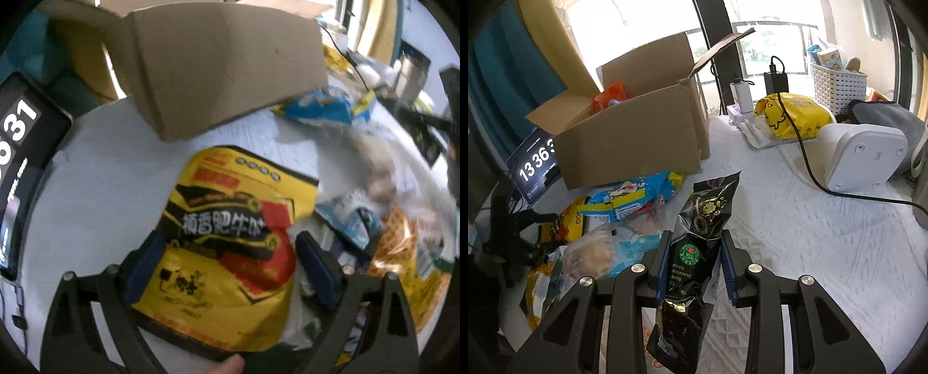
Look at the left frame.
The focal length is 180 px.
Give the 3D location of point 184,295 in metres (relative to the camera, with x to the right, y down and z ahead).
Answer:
(-0.026, 0.063, 0.086)

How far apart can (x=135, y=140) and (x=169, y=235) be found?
4.80 inches

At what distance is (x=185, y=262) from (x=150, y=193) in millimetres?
67

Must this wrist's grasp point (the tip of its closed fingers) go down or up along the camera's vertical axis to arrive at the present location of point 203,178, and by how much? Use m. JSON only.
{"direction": "up", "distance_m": 0.040}

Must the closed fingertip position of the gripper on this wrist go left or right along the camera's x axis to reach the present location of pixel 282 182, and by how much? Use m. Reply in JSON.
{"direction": "right", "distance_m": 0.041}

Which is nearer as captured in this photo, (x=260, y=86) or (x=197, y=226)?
(x=197, y=226)

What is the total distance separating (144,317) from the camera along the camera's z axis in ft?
0.252

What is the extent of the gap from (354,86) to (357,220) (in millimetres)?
392

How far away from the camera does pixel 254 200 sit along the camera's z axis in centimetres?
11.2

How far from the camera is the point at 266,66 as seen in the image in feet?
0.452

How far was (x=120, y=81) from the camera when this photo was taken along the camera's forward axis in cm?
22.4

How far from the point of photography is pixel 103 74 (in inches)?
8.46

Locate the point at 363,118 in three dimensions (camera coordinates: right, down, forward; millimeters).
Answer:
(137, -69, 131)

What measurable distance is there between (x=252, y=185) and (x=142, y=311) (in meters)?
0.112

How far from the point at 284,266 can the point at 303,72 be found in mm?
213

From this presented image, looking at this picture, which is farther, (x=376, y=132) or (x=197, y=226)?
(x=376, y=132)

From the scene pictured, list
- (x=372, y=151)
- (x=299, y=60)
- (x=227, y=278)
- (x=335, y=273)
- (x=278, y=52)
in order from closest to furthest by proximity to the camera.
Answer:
(x=335, y=273)
(x=227, y=278)
(x=372, y=151)
(x=278, y=52)
(x=299, y=60)

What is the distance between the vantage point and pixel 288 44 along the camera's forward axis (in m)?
0.137

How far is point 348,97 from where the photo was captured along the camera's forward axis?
0.139m

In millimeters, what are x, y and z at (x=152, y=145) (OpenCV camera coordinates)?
(-78, -41, 166)

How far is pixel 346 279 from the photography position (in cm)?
5.9

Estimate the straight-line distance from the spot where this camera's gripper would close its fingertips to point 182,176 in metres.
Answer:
0.057

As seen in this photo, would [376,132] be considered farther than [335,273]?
Yes

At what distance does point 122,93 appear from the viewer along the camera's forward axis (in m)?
0.265

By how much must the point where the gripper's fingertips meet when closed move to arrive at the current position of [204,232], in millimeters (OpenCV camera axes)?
(-15, -7, -27)

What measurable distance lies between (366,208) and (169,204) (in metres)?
0.144

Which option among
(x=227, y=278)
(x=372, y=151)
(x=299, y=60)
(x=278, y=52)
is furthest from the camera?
(x=299, y=60)
